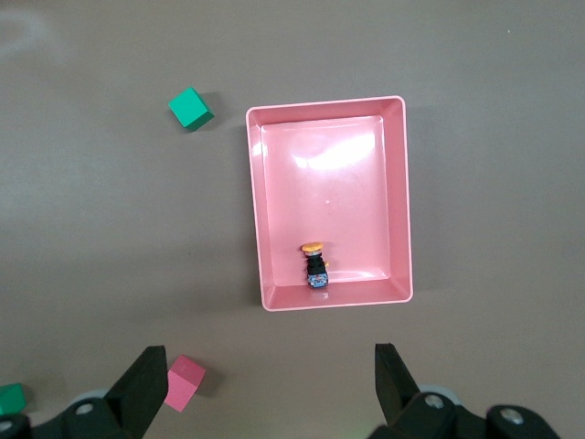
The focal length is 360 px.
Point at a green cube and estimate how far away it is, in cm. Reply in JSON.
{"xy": [191, 109], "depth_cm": 58.5}
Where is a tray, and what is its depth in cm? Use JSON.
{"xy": [398, 196], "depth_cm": 58.4}
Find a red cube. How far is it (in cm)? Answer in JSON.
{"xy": [182, 381], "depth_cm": 63.2}
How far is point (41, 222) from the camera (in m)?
0.661
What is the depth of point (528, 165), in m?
0.629
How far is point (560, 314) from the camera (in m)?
0.661
